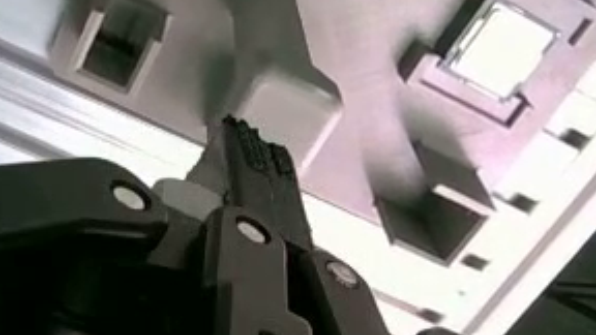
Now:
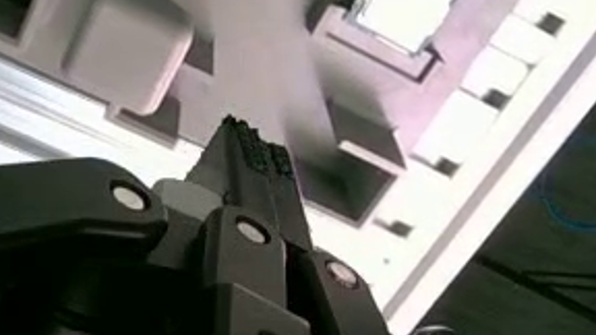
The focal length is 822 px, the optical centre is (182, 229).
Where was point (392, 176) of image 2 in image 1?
[482, 217]
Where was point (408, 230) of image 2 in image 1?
[484, 263]
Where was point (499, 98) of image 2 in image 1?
[578, 138]
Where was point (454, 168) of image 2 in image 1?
[531, 205]
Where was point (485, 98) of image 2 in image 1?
[563, 137]
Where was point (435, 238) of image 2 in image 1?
[510, 271]
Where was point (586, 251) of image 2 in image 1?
out of view
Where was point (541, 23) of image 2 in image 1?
out of view
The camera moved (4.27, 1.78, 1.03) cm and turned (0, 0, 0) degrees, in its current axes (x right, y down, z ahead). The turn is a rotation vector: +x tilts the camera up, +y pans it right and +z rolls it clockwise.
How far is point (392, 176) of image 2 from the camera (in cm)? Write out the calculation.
Same point in image 1: (482, 217)
Lens distortion: small
Corrected for the turn = (482, 217) rotated by (0, 0, 0) degrees = (482, 217)
Parallax in x = 482 - 392 = 90 px
Pixels from centre = 482 - 182 = 300 px
Depth = (focal length * move right - pixels from centre * move ahead) / parallax = (822 * 4.27 - 300 * 1.03) / 90 = (3509.94 - 309) / 90 = 3200.94 / 90 = 35.6 cm
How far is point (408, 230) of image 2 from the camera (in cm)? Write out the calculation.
Same point in image 1: (484, 263)
Lens distortion: small
Corrected for the turn = (484, 263) rotated by (0, 0, 0) degrees = (484, 263)
Parallax in x = 484 - 408 = 76 px
Pixels from centre = 484 - 182 = 302 px
Depth = (focal length * move right - pixels from centre * move ahead) / parallax = (822 * 4.27 - 302 * 1.03) / 76 = (3509.94 - 311.06) / 76 = 3198.88 / 76 = 42.1 cm
